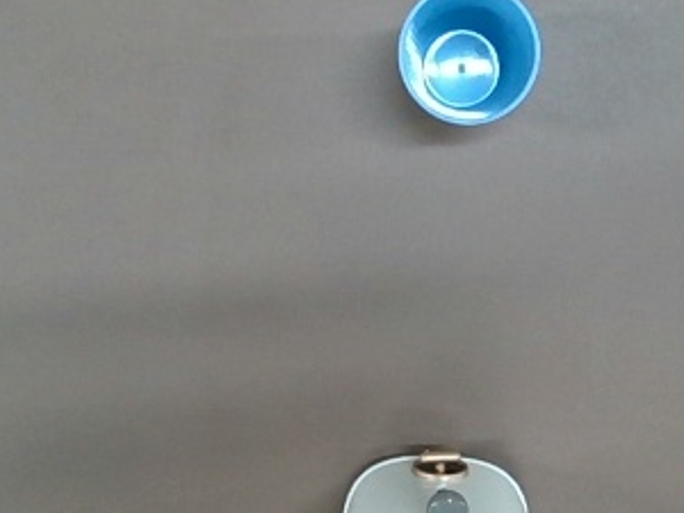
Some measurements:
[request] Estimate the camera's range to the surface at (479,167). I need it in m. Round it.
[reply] approximately 0.62m
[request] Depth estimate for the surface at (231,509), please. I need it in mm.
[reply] approximately 674mm
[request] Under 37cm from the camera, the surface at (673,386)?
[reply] no
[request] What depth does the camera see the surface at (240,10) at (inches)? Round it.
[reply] approximately 25in
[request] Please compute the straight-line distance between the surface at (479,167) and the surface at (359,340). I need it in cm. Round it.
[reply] approximately 15cm
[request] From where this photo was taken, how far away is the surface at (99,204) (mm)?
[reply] approximately 653mm
